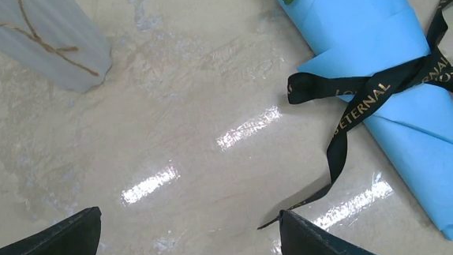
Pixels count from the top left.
From the hand's current position, the black ribbon @ (432, 69) is to the right.
